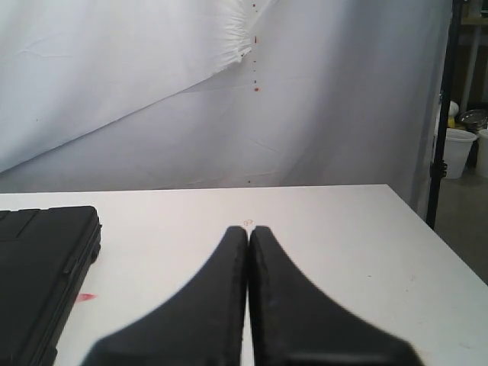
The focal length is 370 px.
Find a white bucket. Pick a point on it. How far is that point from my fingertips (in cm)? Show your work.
Where the fingertips would meet: at (248, 273), depth ≈ 12.0 cm
White bucket: at (482, 165), depth ≈ 284.0 cm
Forward = object depth − fingertip depth = 284.0 − 12.0 = 272.0 cm
Right of the fingertips ≈ 178.7 cm
Down from the fingertips ≈ -5.1 cm
Distance = √(forward² + right² + down²) = √(272.0² + 178.7² + (-5.1)²) = 325.5 cm
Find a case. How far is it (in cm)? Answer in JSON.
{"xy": [49, 247], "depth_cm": 43.8}
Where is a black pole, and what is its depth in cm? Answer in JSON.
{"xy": [438, 168], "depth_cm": 101.9}
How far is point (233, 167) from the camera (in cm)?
106.2
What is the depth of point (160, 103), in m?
0.97
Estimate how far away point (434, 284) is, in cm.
47.5
